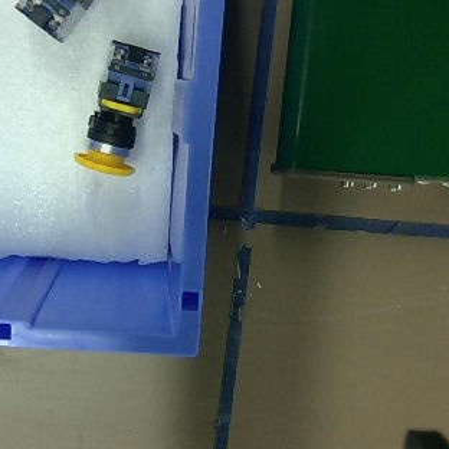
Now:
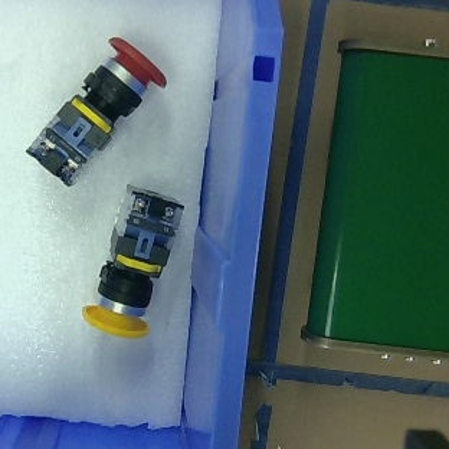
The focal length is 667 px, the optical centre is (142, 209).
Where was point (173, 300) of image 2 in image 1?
[157, 148]
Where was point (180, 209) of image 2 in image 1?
[157, 56]
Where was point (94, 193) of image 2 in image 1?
[80, 51]
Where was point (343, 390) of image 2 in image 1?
[315, 231]
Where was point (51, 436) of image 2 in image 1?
[52, 269]
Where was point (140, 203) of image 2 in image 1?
[120, 52]
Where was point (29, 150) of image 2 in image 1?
[17, 6]
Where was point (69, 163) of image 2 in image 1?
[55, 17]
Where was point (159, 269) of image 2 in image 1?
[140, 112]
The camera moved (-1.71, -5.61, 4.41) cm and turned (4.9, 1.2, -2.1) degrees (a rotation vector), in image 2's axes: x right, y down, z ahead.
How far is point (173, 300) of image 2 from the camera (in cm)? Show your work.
Same point in image 1: (157, 148)
Lens distortion: small
Without the rotation = (157, 148) rotated by (-4.9, -1.2, 2.1) degrees = (144, 206)
Disparity in y = 206 - 300 = -94 px
Pixels from centre = 206 - 209 = -3 px
Depth = (focal length * move down - pixels from centre * move ahead) / disparity = (667 * (-5.61) - (-3) * 4.41) / (-94) = (-3741.87 - (-13.23)) / (-94) = -3728.64 / (-94) = 39.7 cm
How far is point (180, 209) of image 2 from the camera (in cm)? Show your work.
Same point in image 1: (157, 56)
Lens distortion: small
Without the rotation = (157, 56) rotated by (-4.9, -1.2, 2.1) degrees = (147, 115)
Disparity in y = 115 - 209 = -94 px
Pixels from centre = 115 - 209 = -94 px
Depth = (focal length * move down - pixels from centre * move ahead) / disparity = (667 * (-5.61) - (-94) * 4.41) / (-94) = (-3741.87 - (-414.54)) / (-94) = -3327.33 / (-94) = 35.4 cm
